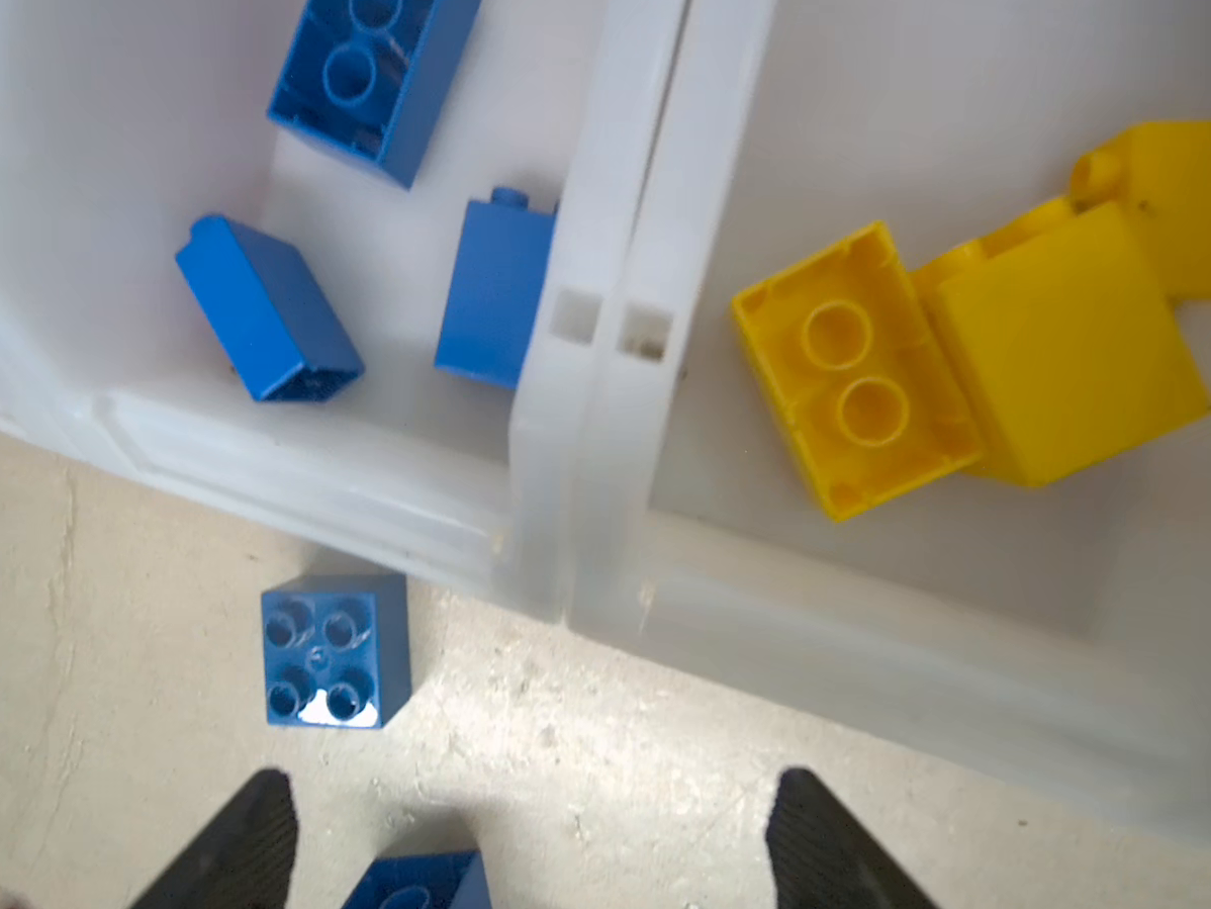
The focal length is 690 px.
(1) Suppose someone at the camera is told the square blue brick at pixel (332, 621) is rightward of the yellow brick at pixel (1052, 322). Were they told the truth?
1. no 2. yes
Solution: 1. no
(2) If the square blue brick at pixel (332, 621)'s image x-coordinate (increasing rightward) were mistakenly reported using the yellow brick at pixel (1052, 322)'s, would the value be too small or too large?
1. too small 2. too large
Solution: 2. too large
